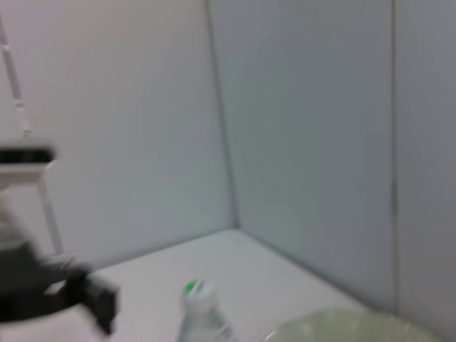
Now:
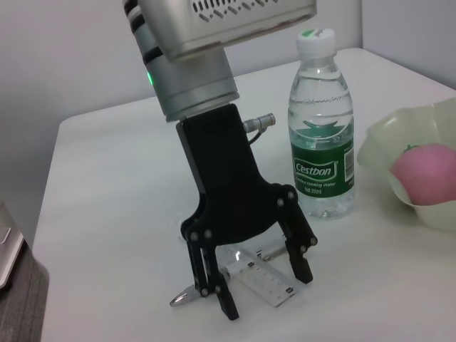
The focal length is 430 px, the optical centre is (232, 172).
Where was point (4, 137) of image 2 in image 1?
out of view
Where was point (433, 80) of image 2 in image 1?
[303, 269]
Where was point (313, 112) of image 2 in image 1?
out of view
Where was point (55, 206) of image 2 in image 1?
out of view
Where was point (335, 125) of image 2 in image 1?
out of view
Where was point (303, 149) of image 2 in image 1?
out of view
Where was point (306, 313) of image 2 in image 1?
out of view
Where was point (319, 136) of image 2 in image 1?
out of view
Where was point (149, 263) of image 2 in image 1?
out of view
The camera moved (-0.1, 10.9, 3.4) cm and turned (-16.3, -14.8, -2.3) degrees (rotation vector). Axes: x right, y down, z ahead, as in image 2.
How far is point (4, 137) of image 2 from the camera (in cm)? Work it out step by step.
In image 1: out of view, so can't triangulate
Estimated depth ≈ 79.1 cm
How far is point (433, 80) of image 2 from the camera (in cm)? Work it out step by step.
In image 1: (303, 269)
Lens distortion: small
Corrected for the turn = (303, 269) rotated by (16.3, 14.8, 2.3) degrees = (420, 152)
Shift in y = 152 - 80 = 72 px
Pixels from centre = 152 - 172 = -20 px
Depth = (focal length · move down - pixels from centre · move ahead) / shift = (430 · 10.9 - (-20) · 3.4) / 72 = (4687 - (-68)) / 72 = 4755 / 72 = 66.0 cm
